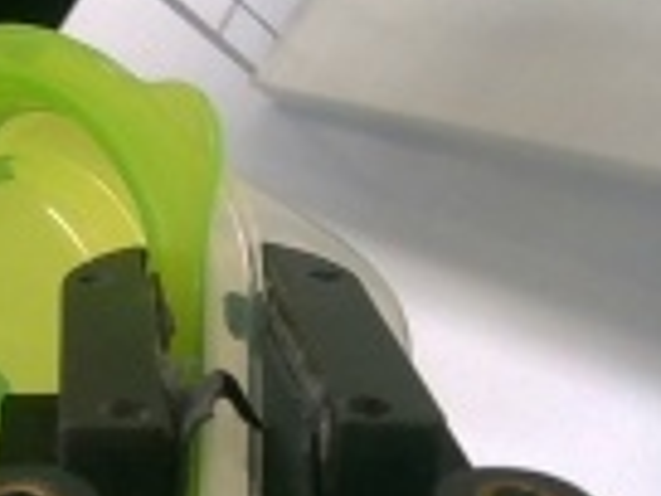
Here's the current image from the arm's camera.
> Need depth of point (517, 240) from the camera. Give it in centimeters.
30.9 cm
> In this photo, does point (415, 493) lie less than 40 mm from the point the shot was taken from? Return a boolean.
false
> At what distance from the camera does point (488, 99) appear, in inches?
12.6 in
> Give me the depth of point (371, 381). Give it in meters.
0.088 m
